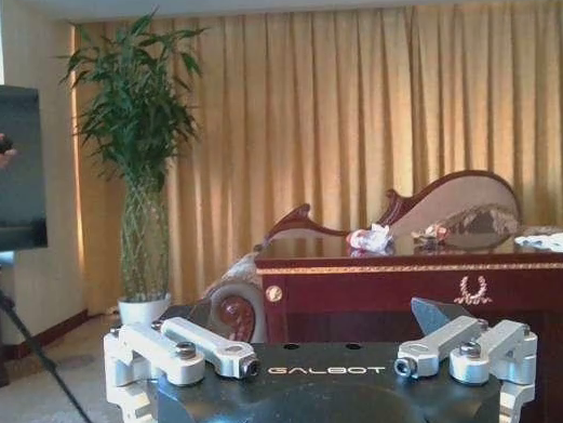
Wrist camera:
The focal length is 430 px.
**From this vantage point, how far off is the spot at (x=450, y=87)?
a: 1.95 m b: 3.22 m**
b

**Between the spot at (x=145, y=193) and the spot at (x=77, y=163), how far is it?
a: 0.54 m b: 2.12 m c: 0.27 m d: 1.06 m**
d

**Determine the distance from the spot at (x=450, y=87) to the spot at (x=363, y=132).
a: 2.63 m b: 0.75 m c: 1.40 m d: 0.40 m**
b

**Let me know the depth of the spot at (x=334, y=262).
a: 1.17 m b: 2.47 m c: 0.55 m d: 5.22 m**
a

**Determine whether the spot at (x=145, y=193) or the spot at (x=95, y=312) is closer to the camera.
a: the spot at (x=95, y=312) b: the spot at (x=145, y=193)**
b

